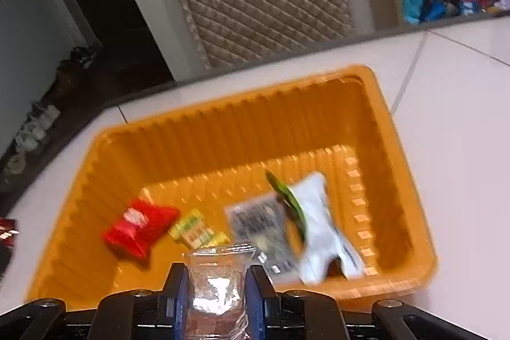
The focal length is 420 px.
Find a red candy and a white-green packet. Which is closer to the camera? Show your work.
Red candy: at (138, 228), depth ≈ 35.6 cm
White-green packet: at (316, 220), depth ≈ 29.6 cm
Comparison: 29.6 < 35.6
Answer: white-green packet
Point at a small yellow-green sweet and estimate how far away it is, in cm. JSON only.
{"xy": [196, 227], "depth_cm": 35.1}
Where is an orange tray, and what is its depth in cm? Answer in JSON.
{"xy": [251, 121], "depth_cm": 38.0}
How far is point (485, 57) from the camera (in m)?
0.396
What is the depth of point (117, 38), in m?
3.101
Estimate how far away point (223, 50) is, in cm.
115.0
